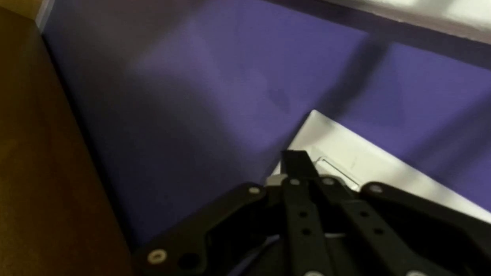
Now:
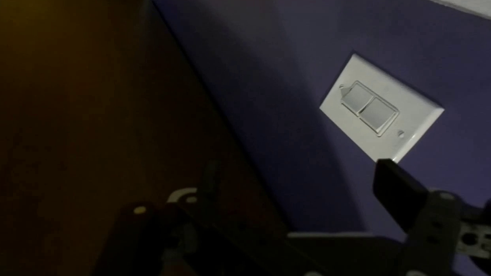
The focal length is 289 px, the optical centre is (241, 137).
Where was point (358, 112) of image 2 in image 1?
hidden
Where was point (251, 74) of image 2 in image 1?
[153, 131]
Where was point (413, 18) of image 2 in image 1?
[412, 58]
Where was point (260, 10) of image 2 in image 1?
[169, 44]
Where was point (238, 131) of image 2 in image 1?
[130, 218]
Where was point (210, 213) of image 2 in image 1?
on the gripper
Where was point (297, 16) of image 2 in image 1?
[221, 52]
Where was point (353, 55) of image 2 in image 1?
[313, 113]
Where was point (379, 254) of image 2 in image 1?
on the gripper
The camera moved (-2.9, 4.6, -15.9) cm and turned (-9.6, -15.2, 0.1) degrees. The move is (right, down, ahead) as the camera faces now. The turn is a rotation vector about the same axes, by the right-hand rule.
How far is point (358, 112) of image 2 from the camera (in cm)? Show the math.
Match in image 1: hidden, so can't triangulate
Depth by eye ≈ 32.6 cm
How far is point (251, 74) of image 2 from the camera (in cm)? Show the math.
Match in image 1: (153, 131)
Lens distortion: small
With the camera's turn undone = (153, 131) rotated by (9.6, 15.2, -0.1) degrees = (232, 83)
Shift in x = 232 - 251 = -19 px
Pixels from centre = 232 - 241 = -9 px
Depth = (focal length * move right - pixels from centre * move ahead) / shift = (289 * (-2.9) - (-9) * (-15.9)) / (-19) = (-838.1 - 143.1) / (-19) = -981.2 / (-19) = 51.6 cm
